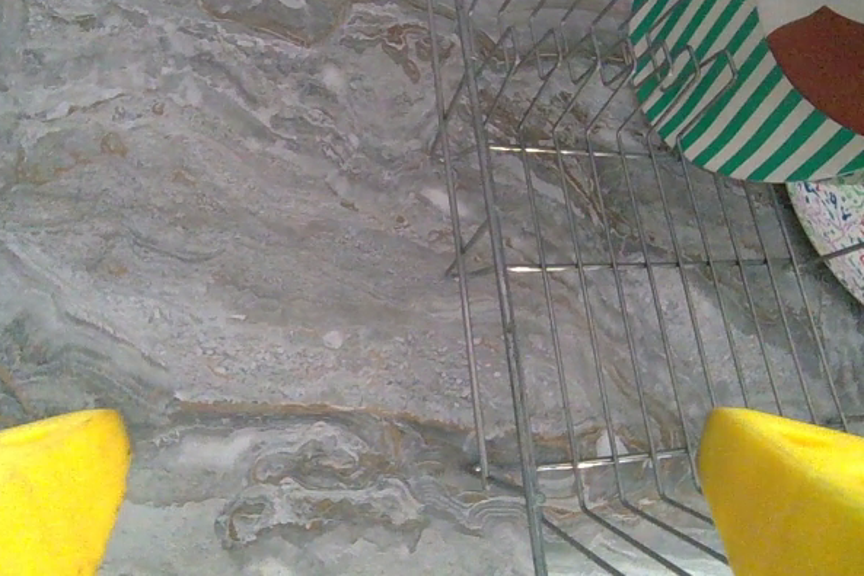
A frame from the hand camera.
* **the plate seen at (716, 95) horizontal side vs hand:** right
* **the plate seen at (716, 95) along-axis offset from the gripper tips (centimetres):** 31.3
